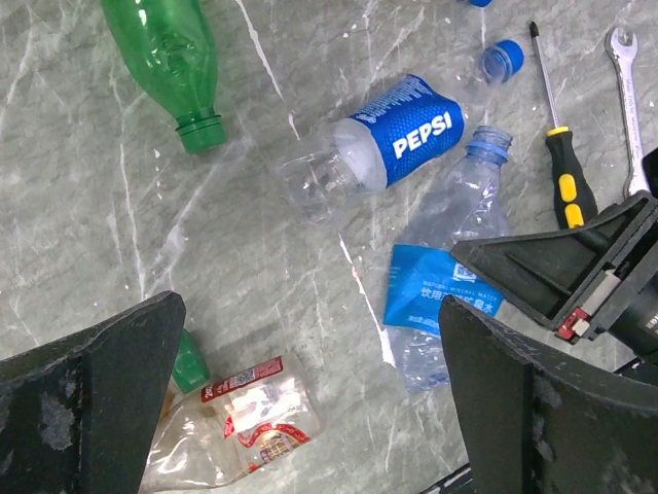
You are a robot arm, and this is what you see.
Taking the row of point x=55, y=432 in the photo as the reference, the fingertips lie above it.
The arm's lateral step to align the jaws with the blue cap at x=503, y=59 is 14.2 centimetres right.
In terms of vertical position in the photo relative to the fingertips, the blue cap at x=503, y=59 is further up.
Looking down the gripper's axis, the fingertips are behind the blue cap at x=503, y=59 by 25.8 centimetres.
